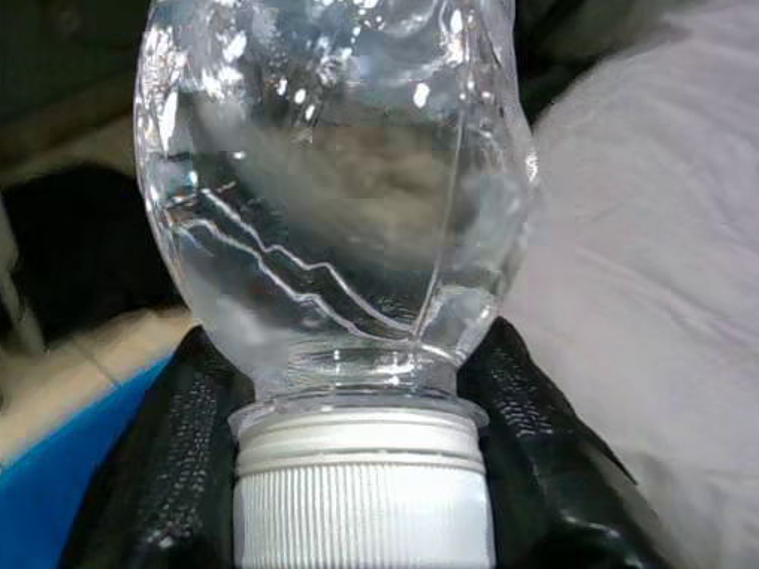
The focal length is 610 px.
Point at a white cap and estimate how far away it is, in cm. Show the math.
Position in the image: (362, 495)
Endpoints: (235, 489), (487, 493)
Size in pixels = √((487 - 235)² + (493 - 489)²) = 252 px
Physical size ≈ 2.6 cm
Distance = focal length × physical size / size in pixels = 610 × 2.6 / 252 = 6.3 cm
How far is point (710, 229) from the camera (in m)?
0.487
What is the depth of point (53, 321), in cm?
93.1
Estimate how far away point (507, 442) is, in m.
0.064
